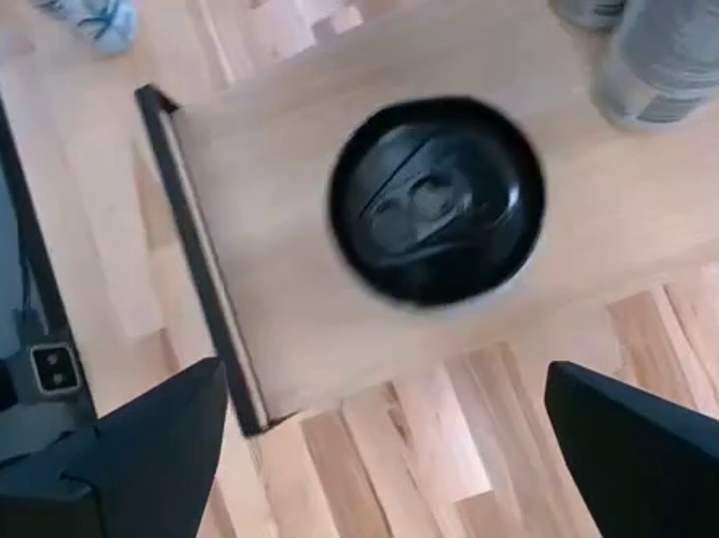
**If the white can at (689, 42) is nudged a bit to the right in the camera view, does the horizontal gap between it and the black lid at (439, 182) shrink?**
no

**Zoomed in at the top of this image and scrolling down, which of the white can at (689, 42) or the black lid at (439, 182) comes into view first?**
the white can

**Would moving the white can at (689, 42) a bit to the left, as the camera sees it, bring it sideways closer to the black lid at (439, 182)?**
yes

